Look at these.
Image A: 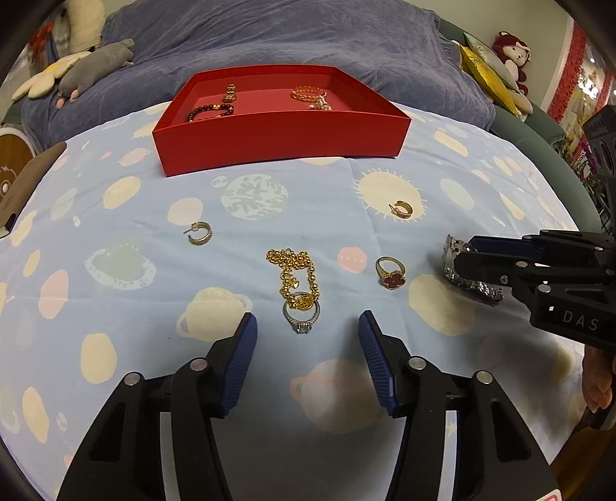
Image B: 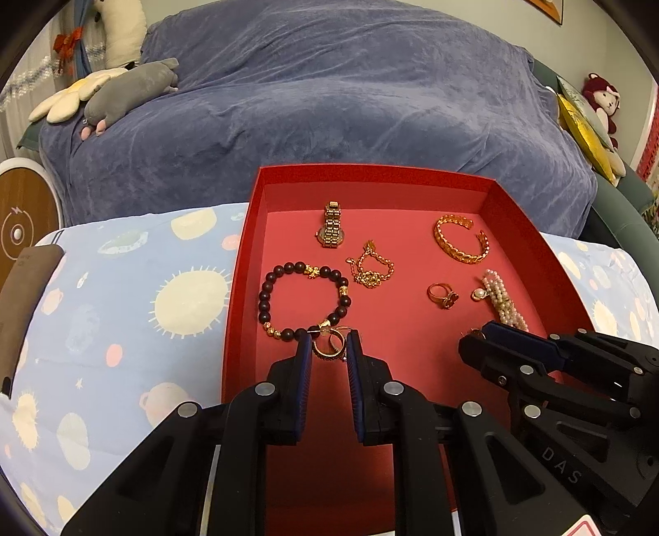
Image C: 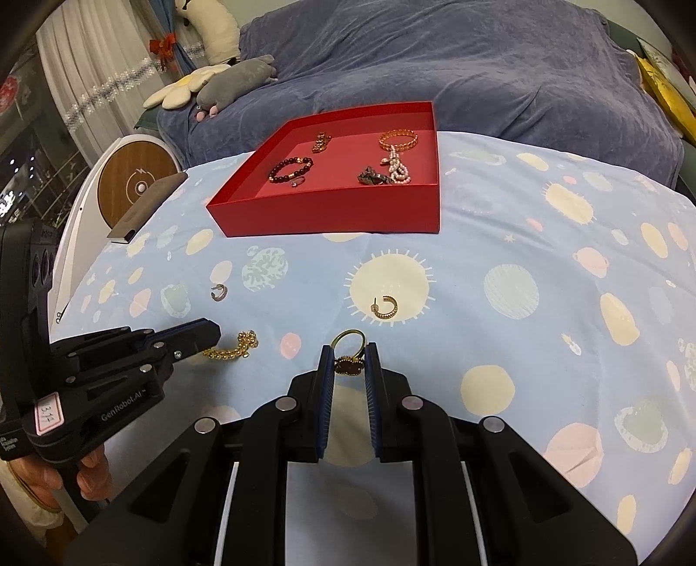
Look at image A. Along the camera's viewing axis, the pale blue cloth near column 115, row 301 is 115 mm out.
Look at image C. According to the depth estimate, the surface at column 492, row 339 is 156 mm from the camera.
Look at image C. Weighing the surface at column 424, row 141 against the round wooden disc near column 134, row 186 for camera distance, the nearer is the surface at column 424, row 141.
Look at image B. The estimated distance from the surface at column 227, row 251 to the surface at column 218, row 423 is 159 mm.
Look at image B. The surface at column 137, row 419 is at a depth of 108 mm.
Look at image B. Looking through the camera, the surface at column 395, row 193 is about 228 mm away.
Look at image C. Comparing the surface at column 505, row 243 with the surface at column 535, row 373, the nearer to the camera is the surface at column 535, row 373.
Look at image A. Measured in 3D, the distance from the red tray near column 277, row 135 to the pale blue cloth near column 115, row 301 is 179 mm.
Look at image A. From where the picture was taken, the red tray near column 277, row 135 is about 183 mm away.
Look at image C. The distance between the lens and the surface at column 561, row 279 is 164 mm.
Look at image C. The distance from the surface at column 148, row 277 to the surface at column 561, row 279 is 469 mm.
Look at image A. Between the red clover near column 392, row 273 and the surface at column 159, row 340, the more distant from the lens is the red clover near column 392, row 273.
